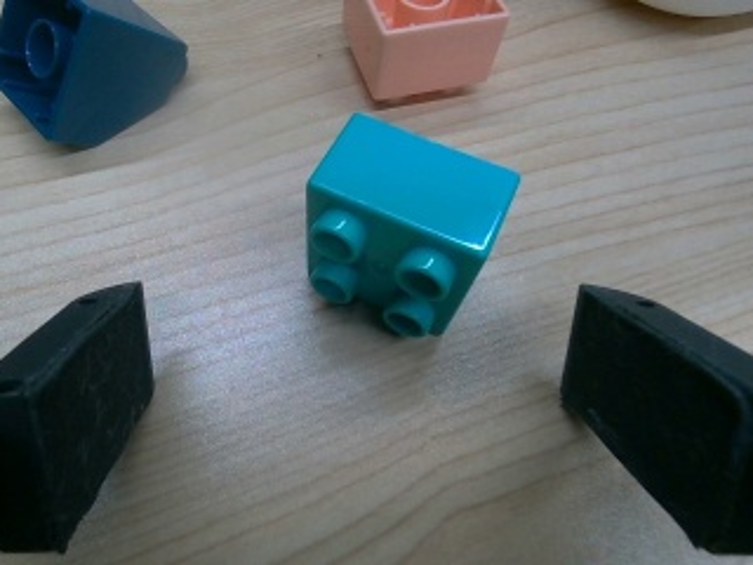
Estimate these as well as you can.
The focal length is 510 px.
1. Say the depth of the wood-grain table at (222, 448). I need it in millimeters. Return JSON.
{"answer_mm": 96}
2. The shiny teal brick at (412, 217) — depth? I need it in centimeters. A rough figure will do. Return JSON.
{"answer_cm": 8}
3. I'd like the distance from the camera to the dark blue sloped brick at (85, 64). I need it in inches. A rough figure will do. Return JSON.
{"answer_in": 5}
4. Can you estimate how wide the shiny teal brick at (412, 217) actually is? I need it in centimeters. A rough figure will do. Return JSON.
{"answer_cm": 3}
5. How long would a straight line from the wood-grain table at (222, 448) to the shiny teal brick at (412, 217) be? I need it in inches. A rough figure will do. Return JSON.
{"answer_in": 2}
